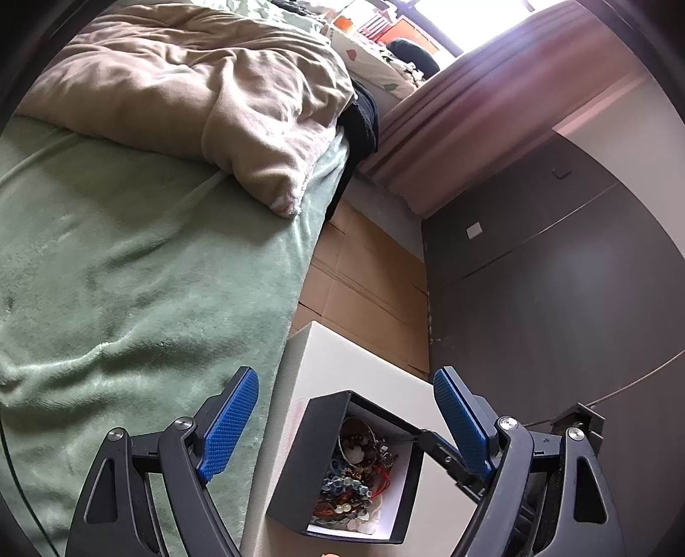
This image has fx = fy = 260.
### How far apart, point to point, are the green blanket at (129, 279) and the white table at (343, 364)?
Approx. 22.5 centimetres.

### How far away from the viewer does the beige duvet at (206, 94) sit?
Approx. 19.4 centimetres.

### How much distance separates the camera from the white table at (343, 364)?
Approx. 27.3 centimetres.

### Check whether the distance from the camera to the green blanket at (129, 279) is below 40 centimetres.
Yes.

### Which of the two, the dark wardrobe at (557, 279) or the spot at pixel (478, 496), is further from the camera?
The dark wardrobe at (557, 279).

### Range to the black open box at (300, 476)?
Approx. 15.8 centimetres.

